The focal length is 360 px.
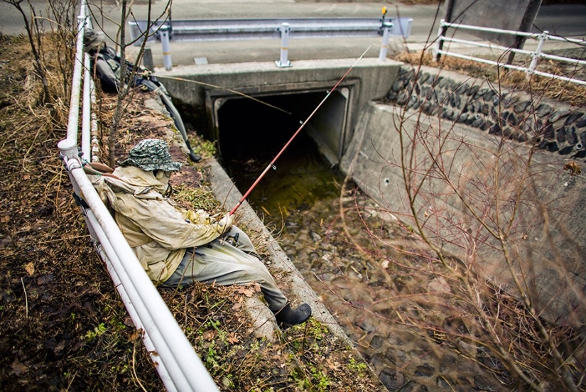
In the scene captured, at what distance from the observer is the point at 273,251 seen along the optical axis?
461 cm

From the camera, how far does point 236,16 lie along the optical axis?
10477mm

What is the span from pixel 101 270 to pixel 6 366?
0.90 m

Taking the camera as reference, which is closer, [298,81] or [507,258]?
[507,258]

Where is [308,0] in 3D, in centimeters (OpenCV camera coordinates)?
(57, -711, 1307)

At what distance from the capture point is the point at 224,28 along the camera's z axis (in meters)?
7.32

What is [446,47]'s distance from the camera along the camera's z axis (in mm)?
8375

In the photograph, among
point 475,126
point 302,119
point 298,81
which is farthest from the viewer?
point 302,119

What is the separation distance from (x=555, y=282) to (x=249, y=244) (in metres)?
4.33

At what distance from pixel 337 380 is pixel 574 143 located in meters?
4.95

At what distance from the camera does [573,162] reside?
520 centimetres

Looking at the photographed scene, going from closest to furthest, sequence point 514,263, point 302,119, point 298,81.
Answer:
1. point 514,263
2. point 298,81
3. point 302,119

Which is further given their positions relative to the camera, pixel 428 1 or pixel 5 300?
pixel 428 1

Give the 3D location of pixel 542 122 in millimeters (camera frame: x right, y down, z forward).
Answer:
(3990, -1177, 5758)

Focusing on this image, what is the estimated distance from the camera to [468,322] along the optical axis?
2.87 meters

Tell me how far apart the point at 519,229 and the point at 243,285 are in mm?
4362

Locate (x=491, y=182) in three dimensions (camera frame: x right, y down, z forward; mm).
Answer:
(2704, -188, 4891)

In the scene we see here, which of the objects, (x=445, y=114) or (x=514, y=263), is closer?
(x=514, y=263)

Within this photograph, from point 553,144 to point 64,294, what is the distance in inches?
260

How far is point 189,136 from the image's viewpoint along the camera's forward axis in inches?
282

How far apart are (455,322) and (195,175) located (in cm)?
424

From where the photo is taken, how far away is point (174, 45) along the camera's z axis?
355 inches

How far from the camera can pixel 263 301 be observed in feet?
10.8
